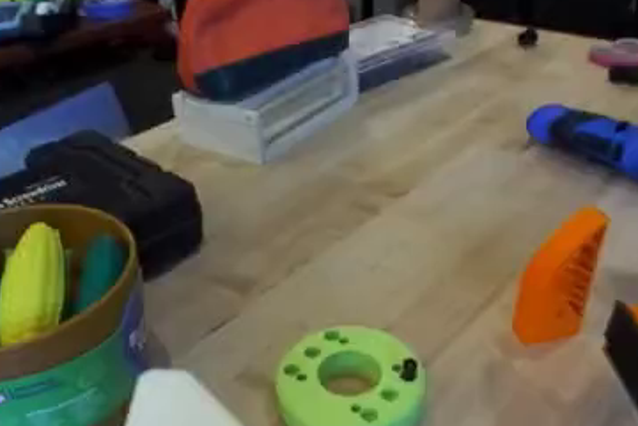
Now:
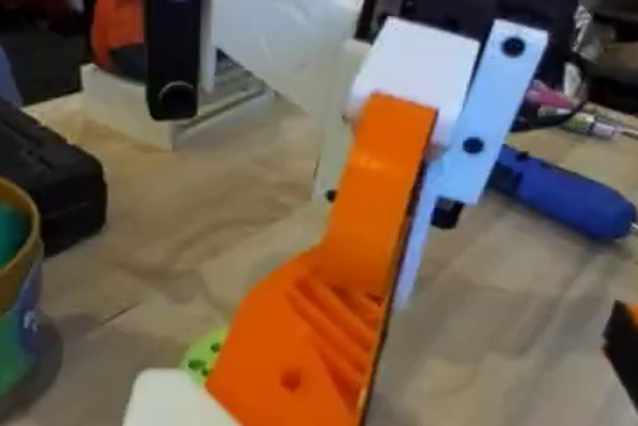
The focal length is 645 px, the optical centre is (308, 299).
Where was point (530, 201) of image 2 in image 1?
[635, 173]
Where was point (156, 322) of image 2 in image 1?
[254, 331]
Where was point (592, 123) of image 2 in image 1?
out of view
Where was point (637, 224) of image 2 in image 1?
out of view
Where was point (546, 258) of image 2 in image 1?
out of view
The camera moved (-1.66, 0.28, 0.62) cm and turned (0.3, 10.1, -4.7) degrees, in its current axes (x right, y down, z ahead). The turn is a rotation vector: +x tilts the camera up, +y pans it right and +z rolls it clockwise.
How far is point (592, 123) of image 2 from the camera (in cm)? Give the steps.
In image 1: out of view, so can't triangulate
Depth by eye: about 77.6 cm
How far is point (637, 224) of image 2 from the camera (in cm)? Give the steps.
In image 1: out of view, so can't triangulate
Depth by eye: about 60.1 cm
